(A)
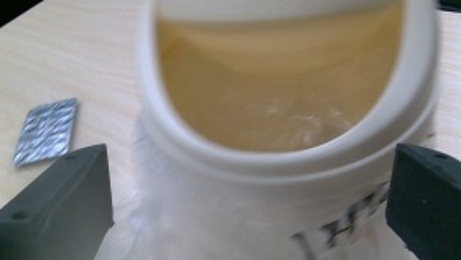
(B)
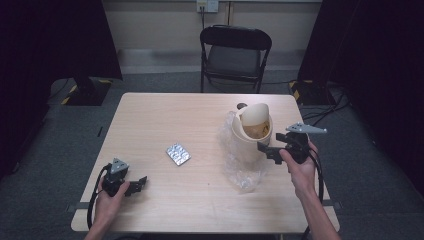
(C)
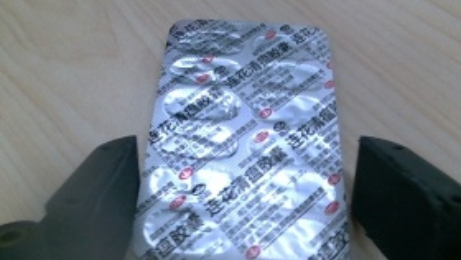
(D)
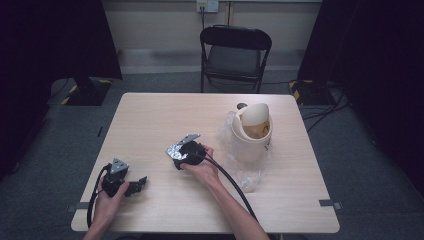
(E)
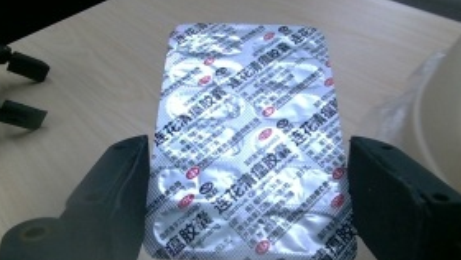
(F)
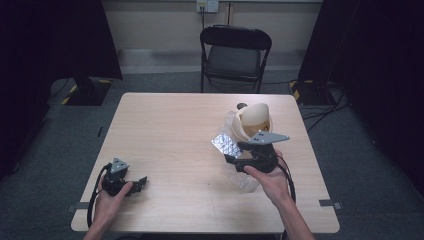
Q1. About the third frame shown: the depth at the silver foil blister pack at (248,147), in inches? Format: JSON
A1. {"answer_in": 3.9}

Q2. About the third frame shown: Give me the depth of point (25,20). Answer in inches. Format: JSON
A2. {"answer_in": 5.5}

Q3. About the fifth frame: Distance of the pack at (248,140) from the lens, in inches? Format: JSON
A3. {"answer_in": 3.6}

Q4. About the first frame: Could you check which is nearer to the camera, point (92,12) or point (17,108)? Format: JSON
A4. {"answer": "point (17,108)"}

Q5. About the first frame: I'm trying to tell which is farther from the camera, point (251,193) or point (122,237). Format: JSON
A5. {"answer": "point (122,237)"}

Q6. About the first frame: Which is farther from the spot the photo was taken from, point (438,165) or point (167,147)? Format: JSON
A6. {"answer": "point (167,147)"}

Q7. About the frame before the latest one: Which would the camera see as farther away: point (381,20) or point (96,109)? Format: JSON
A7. {"answer": "point (381,20)"}

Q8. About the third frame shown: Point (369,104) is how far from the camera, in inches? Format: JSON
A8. {"answer_in": 5.0}

